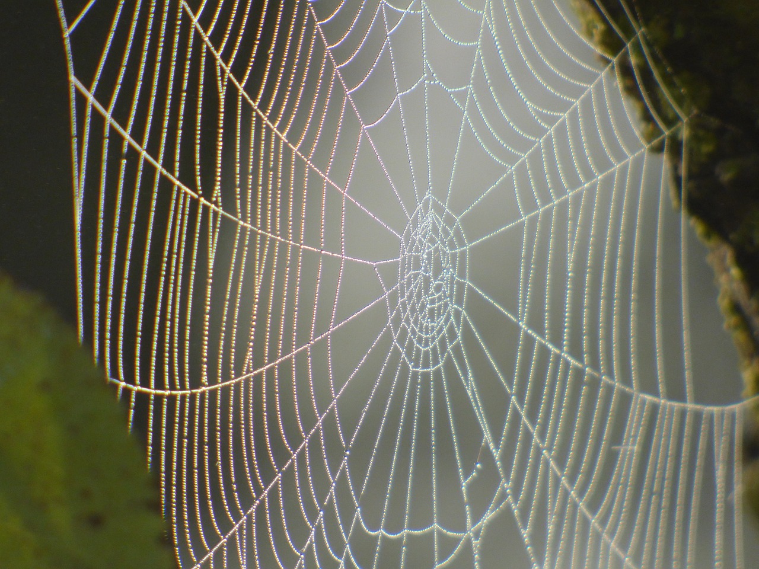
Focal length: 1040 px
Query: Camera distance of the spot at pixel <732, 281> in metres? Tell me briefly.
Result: About 0.182m from the camera.
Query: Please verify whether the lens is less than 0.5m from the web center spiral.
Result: yes
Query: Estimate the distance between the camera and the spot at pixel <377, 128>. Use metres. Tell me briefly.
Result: The camera is 0.195m from the spot at pixel <377, 128>.
